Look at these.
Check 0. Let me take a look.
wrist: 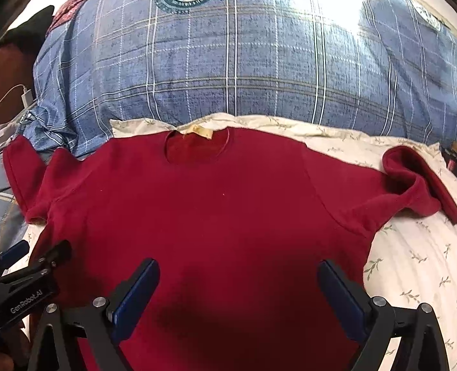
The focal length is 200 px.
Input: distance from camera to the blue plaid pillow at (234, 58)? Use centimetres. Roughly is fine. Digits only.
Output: 29
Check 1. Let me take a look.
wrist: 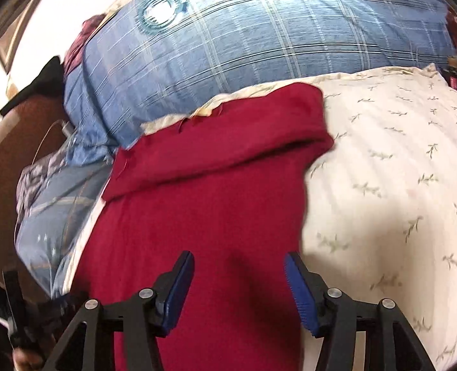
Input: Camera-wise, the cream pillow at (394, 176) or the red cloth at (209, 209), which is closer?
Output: cream pillow
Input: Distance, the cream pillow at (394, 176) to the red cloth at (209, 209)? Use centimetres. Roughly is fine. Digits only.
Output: 18
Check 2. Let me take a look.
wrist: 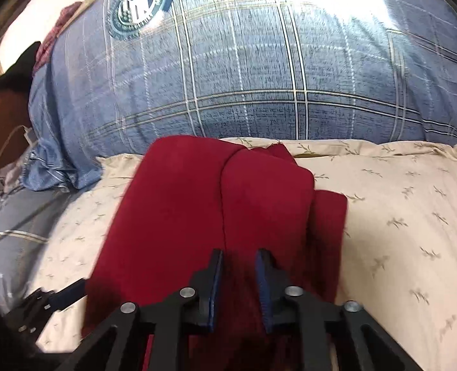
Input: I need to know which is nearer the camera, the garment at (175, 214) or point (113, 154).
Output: garment at (175, 214)
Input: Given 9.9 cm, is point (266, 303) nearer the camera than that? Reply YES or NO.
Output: YES
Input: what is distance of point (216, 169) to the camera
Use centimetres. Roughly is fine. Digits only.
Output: 18
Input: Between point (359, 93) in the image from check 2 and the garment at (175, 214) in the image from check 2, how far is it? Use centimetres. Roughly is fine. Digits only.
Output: 27
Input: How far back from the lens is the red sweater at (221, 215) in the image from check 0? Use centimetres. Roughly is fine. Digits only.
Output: 18
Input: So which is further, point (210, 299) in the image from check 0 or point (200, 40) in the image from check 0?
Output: point (200, 40) in the image from check 0
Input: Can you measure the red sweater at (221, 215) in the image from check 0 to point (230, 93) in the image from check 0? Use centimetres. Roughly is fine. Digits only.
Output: 24
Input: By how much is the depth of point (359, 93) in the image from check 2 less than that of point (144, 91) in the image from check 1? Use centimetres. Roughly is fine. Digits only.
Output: 24
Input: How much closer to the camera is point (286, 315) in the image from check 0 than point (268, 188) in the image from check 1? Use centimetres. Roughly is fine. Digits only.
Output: 6
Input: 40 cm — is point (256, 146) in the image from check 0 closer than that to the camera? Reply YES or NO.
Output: YES
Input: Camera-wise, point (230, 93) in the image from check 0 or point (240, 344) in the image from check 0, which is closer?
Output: point (240, 344) in the image from check 0
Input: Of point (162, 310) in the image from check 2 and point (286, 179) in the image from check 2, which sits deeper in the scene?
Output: point (286, 179) in the image from check 2
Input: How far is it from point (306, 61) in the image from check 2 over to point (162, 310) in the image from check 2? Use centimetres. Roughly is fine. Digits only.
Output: 30
